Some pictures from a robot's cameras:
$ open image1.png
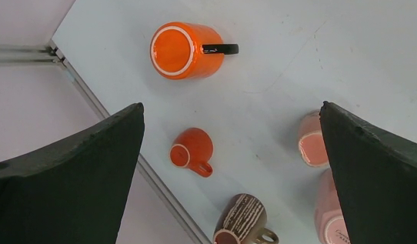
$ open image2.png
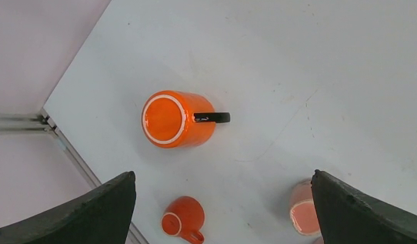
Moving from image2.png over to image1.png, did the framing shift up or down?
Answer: down
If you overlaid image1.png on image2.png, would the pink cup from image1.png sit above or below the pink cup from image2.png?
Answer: above
